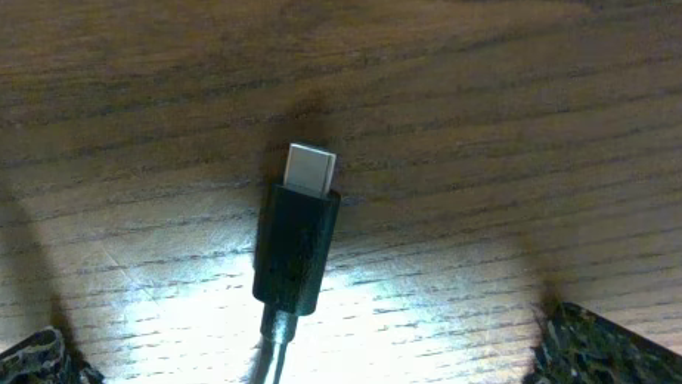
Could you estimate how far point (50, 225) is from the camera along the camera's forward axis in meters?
0.083

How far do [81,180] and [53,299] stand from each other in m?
0.026

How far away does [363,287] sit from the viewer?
95mm

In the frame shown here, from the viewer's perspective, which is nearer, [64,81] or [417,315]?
[64,81]

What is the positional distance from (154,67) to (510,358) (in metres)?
0.091

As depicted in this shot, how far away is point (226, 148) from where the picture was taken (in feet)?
0.269

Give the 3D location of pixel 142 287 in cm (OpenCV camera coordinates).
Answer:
(-3.9, 1.9, 9.0)

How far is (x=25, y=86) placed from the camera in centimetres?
7.4

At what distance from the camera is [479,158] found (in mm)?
88

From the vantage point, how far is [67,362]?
9.2 centimetres

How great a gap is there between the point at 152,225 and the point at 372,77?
0.048m

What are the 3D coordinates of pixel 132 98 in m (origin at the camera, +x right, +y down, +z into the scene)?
(-0.035, -0.016, 0.077)

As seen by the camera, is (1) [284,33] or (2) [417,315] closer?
(1) [284,33]

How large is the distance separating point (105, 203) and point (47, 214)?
11 mm

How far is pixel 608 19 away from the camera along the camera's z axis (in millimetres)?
82

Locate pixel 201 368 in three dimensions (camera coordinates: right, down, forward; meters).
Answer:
(-0.029, 0.037, 0.098)

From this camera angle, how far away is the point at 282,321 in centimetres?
8.8

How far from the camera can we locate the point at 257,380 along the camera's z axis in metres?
0.099

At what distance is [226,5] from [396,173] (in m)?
0.041
